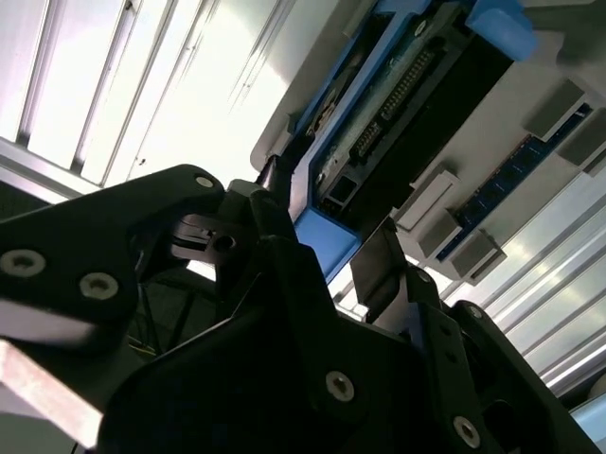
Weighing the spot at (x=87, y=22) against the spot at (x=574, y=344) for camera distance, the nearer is the spot at (x=87, y=22).
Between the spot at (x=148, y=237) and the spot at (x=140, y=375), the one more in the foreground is the spot at (x=140, y=375).
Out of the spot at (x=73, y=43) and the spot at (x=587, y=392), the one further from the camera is the spot at (x=587, y=392).
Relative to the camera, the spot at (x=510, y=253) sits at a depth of 317 millimetres.
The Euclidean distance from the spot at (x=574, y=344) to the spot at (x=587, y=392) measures 64 millimetres.
